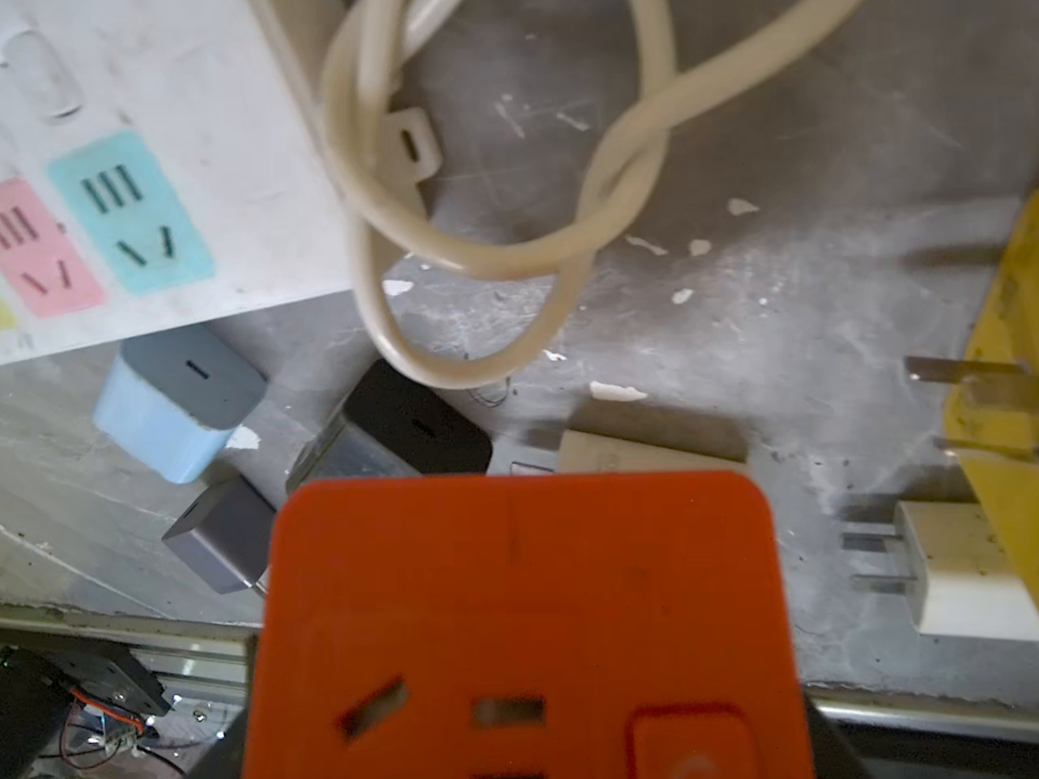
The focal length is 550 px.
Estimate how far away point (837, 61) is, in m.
0.108
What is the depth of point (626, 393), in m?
0.162
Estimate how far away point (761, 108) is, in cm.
11.5
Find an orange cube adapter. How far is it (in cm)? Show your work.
Position in the image: (530, 642)
Edges: (261, 642), (790, 642)
Apparent size = 790 - 261 = 529 px
Physical size ≈ 5.8 cm
Distance from the camera = focal length * physical size / apparent size = 550 * 5.8 / 529 = 6.0 cm
